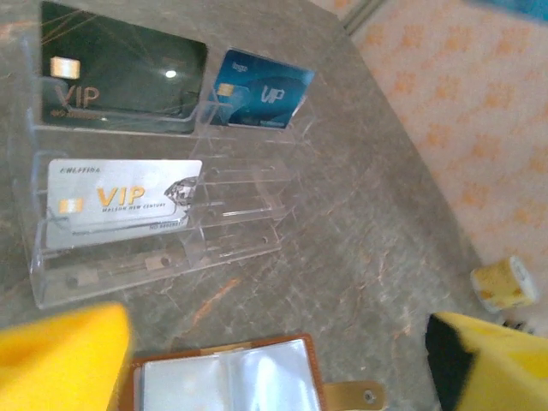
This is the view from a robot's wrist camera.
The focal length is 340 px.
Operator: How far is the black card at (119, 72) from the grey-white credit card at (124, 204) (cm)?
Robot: 7 cm.
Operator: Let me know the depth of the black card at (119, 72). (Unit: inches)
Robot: 7 in.
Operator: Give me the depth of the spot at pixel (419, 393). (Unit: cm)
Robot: 35 cm.
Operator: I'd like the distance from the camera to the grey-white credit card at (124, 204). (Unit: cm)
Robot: 20 cm.
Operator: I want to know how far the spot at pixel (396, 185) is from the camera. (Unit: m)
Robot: 0.54 m.
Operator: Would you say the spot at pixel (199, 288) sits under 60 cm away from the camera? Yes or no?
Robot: Yes.
